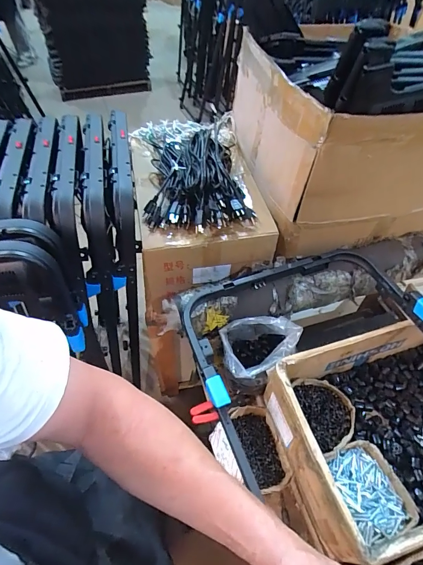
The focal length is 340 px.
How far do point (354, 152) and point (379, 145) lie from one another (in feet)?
0.154

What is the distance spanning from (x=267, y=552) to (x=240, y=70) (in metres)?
1.117

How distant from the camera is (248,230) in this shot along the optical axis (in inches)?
33.95

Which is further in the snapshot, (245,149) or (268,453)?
(245,149)

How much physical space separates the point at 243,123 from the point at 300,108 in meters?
0.431

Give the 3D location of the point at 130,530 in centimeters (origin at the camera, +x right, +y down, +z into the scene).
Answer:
(-13.3, 40.5, 55.3)

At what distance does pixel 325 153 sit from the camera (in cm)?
69.1

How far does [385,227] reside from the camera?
89.4cm

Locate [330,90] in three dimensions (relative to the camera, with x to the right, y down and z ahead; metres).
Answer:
(0.231, -0.371, 0.653)

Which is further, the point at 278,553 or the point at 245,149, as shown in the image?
the point at 245,149

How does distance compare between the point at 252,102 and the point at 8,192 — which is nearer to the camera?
the point at 8,192

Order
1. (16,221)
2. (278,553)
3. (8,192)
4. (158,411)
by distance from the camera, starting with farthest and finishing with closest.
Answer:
(8,192) → (16,221) → (158,411) → (278,553)

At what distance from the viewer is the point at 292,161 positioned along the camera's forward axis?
0.784 meters

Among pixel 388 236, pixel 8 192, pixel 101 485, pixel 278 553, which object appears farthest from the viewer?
pixel 388 236

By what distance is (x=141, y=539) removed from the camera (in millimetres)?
573

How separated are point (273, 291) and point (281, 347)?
132mm

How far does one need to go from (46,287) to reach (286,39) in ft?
2.872

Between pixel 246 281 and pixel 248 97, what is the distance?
0.572 metres

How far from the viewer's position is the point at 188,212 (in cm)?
83.5

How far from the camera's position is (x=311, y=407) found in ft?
2.485

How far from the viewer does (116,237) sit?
78.5 centimetres

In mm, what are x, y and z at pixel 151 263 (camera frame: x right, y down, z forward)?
(-148, -48, 839)

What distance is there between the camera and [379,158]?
2.301 ft
